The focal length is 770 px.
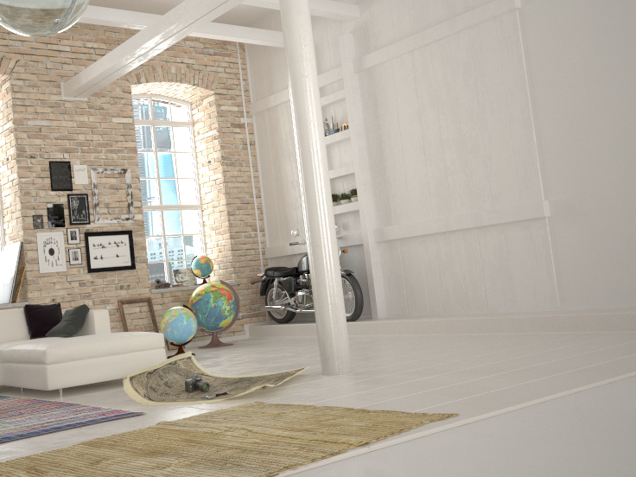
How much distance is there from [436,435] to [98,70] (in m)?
6.89

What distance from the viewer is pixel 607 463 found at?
117 inches

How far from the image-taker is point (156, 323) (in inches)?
403

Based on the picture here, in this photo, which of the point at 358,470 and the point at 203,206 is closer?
the point at 358,470

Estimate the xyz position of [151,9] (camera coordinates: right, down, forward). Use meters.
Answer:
(-2.34, -3.23, 10.63)

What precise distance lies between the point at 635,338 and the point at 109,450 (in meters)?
4.74

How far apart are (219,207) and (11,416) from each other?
658cm

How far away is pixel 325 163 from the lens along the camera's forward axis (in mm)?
6186

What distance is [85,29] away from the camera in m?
10.1

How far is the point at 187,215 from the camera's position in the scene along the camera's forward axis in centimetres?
1173

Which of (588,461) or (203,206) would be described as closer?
(588,461)

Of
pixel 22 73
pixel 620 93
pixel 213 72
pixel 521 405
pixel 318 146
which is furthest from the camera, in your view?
pixel 213 72

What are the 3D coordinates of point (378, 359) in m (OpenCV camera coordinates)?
(0.51, 1.06, 6.88)

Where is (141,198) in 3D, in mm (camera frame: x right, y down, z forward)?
(-2434, -555, 10424)

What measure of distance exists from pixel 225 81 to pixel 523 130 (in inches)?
191

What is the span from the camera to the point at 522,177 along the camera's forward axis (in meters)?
8.64

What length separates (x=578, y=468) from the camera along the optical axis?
2.92 meters

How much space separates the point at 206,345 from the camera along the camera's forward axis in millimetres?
10285

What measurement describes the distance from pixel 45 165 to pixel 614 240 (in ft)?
21.6

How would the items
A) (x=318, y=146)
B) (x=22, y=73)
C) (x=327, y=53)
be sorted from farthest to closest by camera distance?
(x=327, y=53), (x=22, y=73), (x=318, y=146)

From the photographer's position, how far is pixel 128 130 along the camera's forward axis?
10.4 m

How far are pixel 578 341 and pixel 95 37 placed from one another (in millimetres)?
7156

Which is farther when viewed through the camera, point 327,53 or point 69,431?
point 327,53
